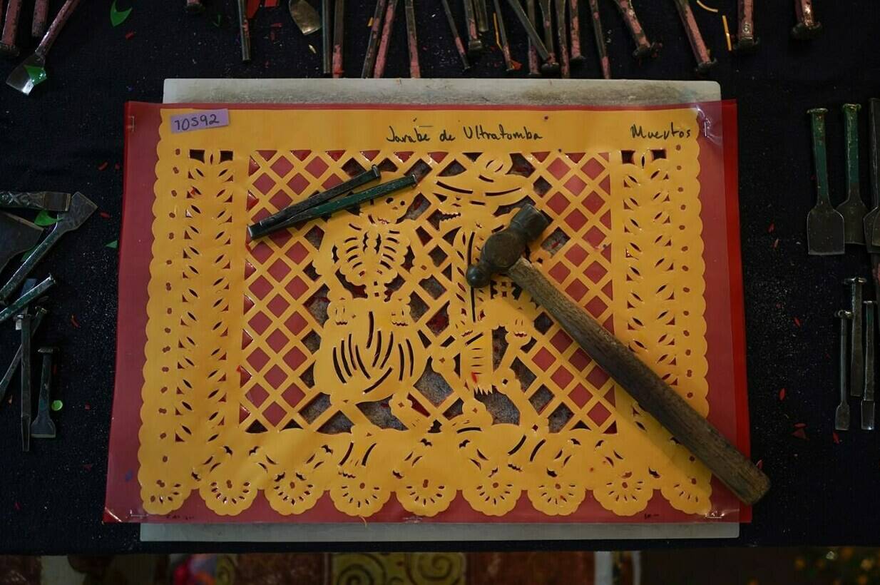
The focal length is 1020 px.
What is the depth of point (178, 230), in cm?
93.0
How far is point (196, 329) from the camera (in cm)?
92.1
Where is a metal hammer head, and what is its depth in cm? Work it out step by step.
Location: (507, 245)
Opposite edges: (470, 284), (540, 211)
Span in pixels = sqrt((540 - 470)^2 + (284 - 211)^2) = 101 px
Actual span: about 9.0 cm
Depth = focal length * actual span / span in pixels = 1020 * 9.0 / 101 = 90.9 cm
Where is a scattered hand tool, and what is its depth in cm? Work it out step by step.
Location: (614, 355)
Opposite edges: (490, 237), (759, 498)
Span in pixels = sqrt((759 - 490)^2 + (498 - 237)^2) = 375 px
Actual span: about 33.2 cm
Depth = focal length * actual span / span in pixels = 1020 * 33.2 / 375 = 90.3 cm
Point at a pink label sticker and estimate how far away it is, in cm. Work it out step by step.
Location: (199, 120)
Opposite edges: (171, 125), (228, 116)
Span in pixels = sqrt((228 - 171)^2 + (125 - 116)^2) = 58 px
Actual span: about 5.4 cm
Depth = focal length * actual span / span in pixels = 1020 * 5.4 / 58 = 95.0 cm
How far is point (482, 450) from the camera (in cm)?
91.1
